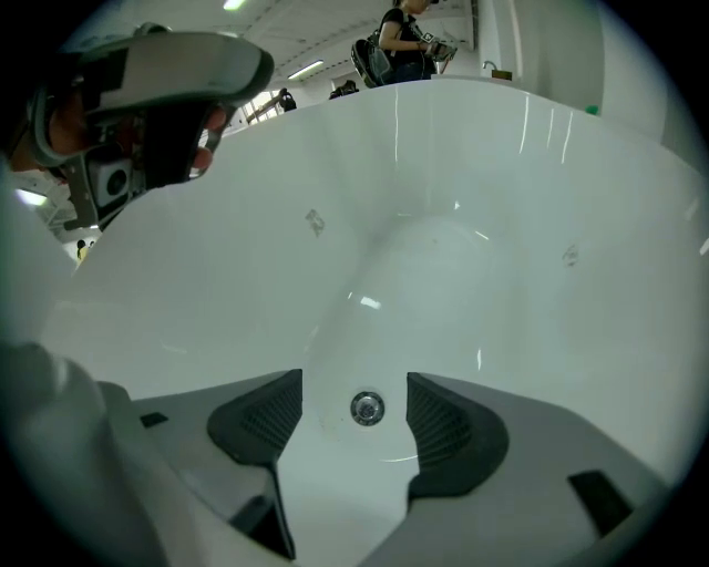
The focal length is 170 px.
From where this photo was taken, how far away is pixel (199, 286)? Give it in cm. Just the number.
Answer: 20.3
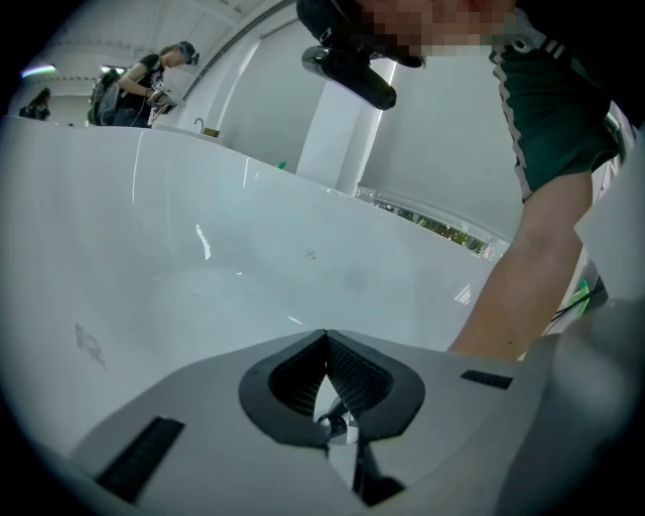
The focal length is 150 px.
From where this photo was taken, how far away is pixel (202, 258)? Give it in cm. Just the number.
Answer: 52.3
